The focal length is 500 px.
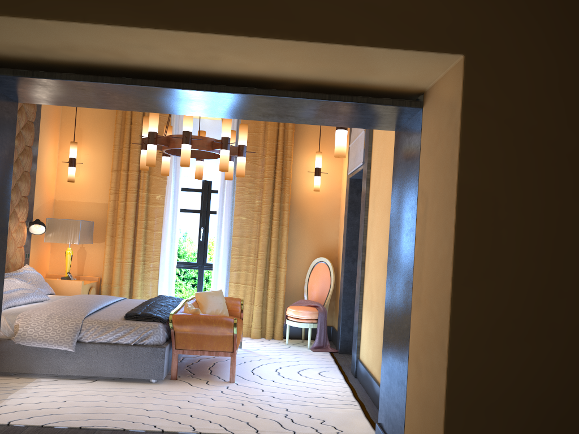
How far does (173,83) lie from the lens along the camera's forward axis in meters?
2.67

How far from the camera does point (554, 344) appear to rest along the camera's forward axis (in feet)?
7.16

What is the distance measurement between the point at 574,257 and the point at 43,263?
628 cm

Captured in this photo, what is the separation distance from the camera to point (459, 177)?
7.15ft

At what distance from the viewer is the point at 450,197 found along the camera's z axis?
2242 millimetres

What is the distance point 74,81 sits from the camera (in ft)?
8.73

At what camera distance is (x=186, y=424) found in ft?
11.5

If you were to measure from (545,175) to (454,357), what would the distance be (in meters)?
0.89

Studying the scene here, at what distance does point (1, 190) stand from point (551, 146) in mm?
3043

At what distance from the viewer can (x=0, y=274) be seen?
3.12 meters

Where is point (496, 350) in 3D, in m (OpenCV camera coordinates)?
(0.90, 0.53, 2.17)

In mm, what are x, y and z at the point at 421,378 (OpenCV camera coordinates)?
(653, 749, 2478)

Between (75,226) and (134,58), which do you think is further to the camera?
(75,226)

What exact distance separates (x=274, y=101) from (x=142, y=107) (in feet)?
2.95

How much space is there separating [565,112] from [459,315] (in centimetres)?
101

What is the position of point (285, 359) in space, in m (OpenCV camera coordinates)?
(-0.05, 1.48, 5.64)

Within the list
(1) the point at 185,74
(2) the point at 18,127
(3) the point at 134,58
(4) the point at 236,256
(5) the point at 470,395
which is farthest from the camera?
(4) the point at 236,256

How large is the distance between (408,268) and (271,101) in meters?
1.21

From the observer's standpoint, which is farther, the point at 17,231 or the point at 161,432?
the point at 17,231

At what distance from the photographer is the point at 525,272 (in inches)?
86.0

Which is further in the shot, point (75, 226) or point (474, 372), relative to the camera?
point (75, 226)

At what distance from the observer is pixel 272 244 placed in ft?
22.0

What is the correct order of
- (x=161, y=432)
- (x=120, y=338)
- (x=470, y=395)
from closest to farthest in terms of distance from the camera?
(x=470, y=395)
(x=161, y=432)
(x=120, y=338)
